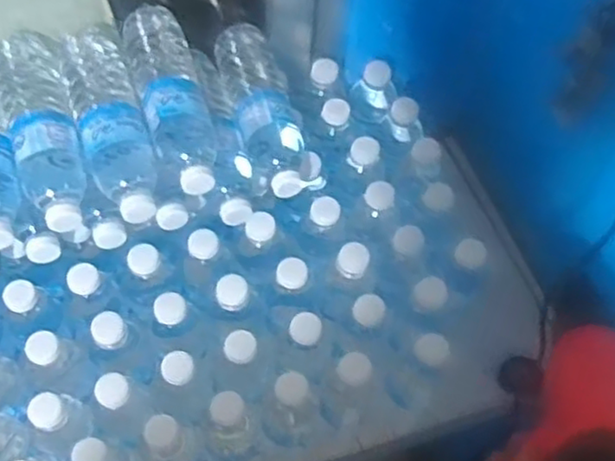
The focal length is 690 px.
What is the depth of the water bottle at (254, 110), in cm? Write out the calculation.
Edge pixels: (234, 24), (294, 196)
True size ≈ 19.6 cm
Apparent size = sqrt((294 - 234)^2 + (196 - 24)^2) = 182 px
Depth = focal length * true size / apparent size = 690 * 19.6 / 182 = 74.3 cm
